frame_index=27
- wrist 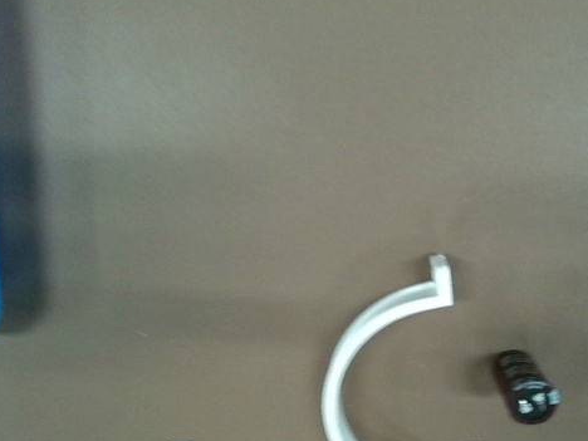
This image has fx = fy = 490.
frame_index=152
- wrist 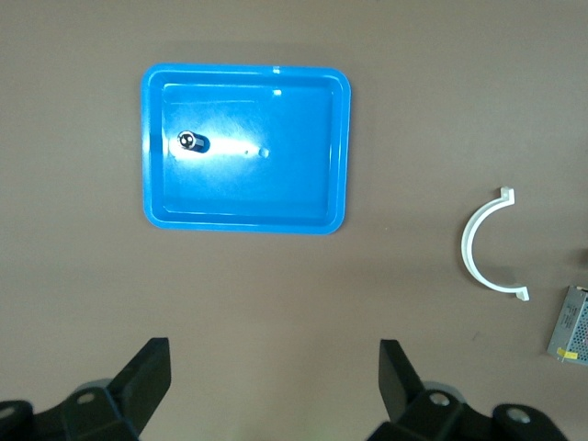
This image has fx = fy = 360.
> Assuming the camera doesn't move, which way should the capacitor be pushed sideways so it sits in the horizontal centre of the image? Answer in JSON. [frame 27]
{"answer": "left"}
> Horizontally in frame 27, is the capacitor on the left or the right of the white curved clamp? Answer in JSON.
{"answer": "right"}
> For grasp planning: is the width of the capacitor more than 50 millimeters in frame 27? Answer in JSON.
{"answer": false}
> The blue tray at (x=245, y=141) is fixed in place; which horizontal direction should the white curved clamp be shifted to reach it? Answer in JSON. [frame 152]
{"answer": "left"}
